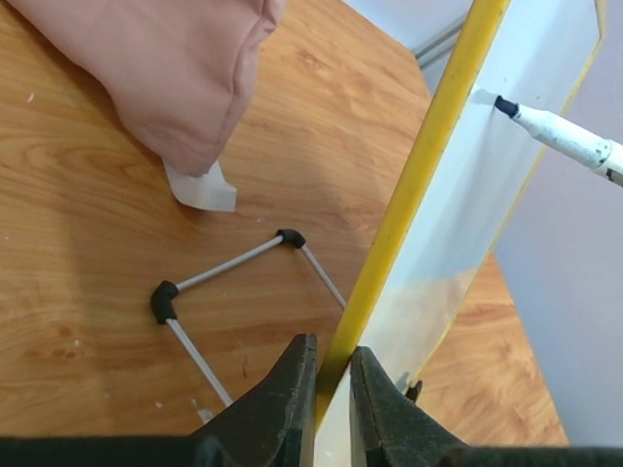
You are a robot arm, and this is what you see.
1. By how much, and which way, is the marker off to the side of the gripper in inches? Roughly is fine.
3 inches to the right
